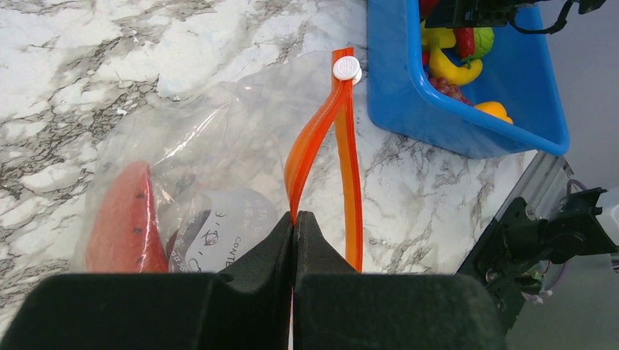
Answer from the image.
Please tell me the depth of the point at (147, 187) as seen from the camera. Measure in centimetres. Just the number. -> 29.0
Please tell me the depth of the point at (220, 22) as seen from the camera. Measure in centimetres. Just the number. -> 38.8
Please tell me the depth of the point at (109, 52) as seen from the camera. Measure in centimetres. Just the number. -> 31.7
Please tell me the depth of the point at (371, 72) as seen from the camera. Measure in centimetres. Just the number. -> 46.5
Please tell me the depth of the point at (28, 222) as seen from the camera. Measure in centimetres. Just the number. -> 25.3
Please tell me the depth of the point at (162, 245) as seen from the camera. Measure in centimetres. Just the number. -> 28.8
